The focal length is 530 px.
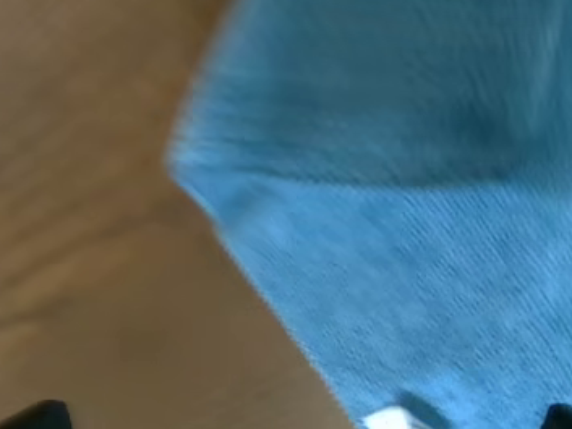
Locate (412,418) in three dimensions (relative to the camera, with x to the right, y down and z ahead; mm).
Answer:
(45, 73, 184)

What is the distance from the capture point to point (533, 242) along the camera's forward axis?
163 millimetres

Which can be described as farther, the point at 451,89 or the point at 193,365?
the point at 193,365

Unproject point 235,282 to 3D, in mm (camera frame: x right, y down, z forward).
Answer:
(-19, 27, 204)

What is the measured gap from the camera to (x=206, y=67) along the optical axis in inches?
7.76

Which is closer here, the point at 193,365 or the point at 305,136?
the point at 305,136

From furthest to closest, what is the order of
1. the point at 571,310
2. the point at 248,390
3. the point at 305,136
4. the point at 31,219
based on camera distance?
the point at 31,219, the point at 248,390, the point at 305,136, the point at 571,310

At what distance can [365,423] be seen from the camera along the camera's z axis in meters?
0.192

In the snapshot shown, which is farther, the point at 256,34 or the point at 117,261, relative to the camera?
the point at 117,261

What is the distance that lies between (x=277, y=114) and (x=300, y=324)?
78 mm

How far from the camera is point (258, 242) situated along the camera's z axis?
0.198m

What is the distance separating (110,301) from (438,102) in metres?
0.156

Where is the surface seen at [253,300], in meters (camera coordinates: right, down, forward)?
(-0.012, 0.033, 0.203)

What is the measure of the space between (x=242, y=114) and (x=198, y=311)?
80mm

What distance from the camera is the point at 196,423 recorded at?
22.0cm

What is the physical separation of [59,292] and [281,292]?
0.109 metres

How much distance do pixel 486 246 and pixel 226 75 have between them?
0.358 feet

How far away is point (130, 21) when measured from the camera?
0.678ft

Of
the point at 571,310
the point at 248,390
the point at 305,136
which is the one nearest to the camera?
the point at 571,310

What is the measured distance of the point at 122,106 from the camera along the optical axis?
0.213m

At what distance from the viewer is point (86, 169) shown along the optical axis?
22.3cm

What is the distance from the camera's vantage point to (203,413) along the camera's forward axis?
0.218 meters

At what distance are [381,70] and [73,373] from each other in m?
0.189
